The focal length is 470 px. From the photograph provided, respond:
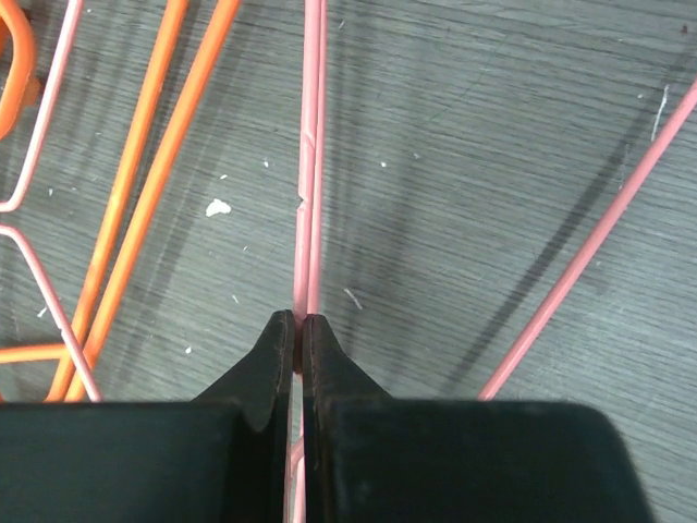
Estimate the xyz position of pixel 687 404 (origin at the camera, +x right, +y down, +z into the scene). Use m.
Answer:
(0.111, 0.047, 0.164)

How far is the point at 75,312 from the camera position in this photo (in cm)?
19.3

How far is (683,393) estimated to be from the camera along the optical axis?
0.536 feet

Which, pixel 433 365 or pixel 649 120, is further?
pixel 433 365

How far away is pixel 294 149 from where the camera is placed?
0.176 meters

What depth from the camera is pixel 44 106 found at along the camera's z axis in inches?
7.43

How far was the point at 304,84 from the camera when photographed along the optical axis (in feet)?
0.534

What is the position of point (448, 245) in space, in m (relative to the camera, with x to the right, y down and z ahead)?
(0.035, -0.006, 0.171)

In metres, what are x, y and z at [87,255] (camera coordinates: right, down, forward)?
(-0.117, -0.003, 0.200)

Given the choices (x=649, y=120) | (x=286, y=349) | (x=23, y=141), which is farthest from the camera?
(x=23, y=141)

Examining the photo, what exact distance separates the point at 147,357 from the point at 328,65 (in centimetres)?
14.3

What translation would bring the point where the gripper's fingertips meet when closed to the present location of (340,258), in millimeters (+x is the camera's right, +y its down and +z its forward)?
(13, -21, 31)

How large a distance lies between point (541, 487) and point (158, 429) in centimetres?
2.6

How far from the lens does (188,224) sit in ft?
0.618

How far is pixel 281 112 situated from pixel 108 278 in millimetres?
104

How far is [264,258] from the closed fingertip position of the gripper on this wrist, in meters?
0.045

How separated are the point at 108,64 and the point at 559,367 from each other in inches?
8.21

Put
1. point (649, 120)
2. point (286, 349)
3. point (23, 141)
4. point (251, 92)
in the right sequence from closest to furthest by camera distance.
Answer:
point (286, 349)
point (649, 120)
point (251, 92)
point (23, 141)

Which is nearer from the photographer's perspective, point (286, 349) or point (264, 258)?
point (286, 349)

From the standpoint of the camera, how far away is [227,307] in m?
0.191

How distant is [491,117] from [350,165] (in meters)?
0.050

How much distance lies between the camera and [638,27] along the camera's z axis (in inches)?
5.91

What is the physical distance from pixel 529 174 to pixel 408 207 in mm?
41

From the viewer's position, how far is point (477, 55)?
159 mm

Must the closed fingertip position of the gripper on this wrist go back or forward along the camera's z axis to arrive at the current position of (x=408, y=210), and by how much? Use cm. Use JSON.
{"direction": "forward", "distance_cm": 2.3}

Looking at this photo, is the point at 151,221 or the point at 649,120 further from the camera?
the point at 151,221

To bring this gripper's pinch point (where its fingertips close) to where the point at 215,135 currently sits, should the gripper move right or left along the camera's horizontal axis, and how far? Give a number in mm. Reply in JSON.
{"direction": "left", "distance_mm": 36}
